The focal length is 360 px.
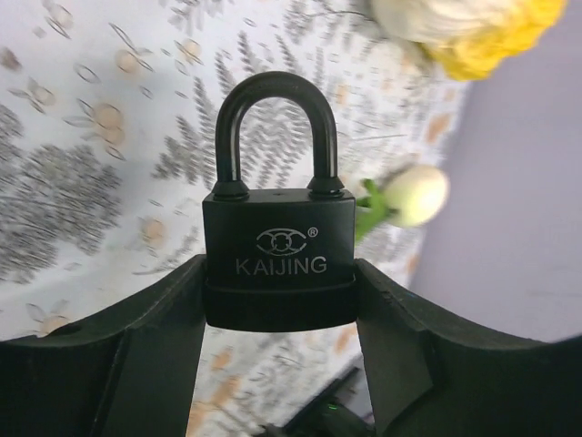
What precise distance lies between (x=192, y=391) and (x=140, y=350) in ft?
0.178

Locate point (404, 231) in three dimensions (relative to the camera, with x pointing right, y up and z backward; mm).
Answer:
(176, -14, -522)

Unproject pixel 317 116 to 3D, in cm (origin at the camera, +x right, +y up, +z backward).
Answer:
(1.1, 3.4, -11.5)

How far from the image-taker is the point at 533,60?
516 mm

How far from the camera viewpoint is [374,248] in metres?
0.447

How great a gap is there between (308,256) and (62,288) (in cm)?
11.5

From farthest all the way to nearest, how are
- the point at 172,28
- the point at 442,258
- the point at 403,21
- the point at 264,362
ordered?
the point at 442,258 > the point at 264,362 > the point at 403,21 > the point at 172,28

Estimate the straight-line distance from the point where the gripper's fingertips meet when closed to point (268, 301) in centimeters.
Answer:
2.8

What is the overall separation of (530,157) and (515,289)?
0.687 feet

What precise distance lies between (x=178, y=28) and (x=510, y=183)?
0.565m

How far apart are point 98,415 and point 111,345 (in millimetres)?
13

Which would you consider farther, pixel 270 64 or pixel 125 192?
pixel 270 64

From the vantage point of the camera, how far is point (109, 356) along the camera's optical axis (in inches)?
2.52

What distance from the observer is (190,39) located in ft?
0.543

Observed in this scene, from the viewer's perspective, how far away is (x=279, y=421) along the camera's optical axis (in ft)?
1.295

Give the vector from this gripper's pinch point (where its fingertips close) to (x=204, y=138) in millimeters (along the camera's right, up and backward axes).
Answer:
(-41, 62, -41)

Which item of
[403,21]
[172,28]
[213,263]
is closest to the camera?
[213,263]

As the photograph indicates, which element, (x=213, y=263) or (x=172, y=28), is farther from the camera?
(x=172, y=28)

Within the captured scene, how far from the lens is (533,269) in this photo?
554 mm

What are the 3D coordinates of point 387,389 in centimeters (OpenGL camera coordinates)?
(2.8, -4.6, -9.7)

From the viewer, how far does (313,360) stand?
0.413 m

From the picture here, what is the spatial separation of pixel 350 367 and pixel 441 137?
36.8 centimetres

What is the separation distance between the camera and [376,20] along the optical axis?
0.283m

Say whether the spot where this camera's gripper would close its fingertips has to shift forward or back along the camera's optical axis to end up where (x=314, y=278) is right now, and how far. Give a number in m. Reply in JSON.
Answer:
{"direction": "back", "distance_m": 0.027}

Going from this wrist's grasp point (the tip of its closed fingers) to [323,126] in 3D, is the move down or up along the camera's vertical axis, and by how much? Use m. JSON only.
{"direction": "up", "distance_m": 0.049}

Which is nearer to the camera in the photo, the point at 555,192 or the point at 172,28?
the point at 172,28

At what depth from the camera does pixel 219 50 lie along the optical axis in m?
0.180
